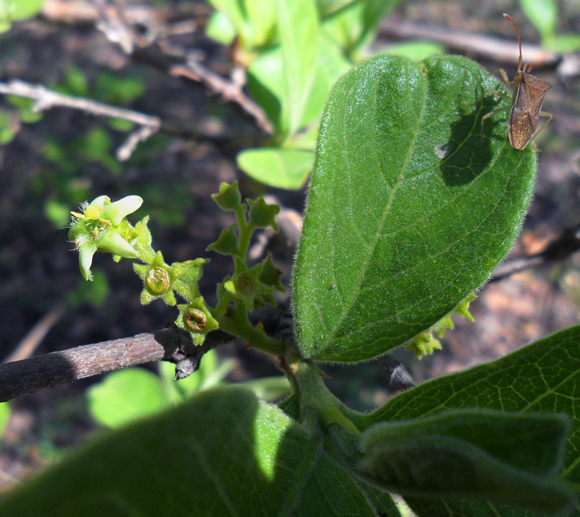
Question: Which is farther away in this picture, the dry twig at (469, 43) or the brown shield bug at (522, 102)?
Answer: The dry twig.

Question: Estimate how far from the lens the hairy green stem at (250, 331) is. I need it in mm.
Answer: Approximately 96 millimetres.

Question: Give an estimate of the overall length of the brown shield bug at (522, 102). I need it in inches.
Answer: Approximately 0.7 inches.

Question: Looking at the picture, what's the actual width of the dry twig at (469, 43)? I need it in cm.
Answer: Approximately 0.5 centimetres.

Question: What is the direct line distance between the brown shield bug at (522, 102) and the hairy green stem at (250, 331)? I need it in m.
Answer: Approximately 0.051 metres.

